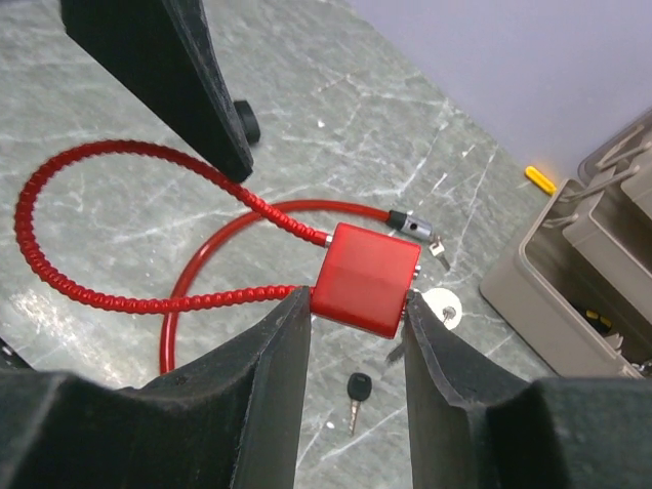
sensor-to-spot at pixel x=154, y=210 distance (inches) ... 19.3
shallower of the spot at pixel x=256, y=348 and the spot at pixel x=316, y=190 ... spot at pixel x=256, y=348
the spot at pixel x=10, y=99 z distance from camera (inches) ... 19.5
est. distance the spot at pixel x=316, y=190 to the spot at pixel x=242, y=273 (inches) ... 6.1
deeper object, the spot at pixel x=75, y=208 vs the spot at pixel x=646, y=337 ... spot at pixel x=646, y=337
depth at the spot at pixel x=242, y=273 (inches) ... 19.4
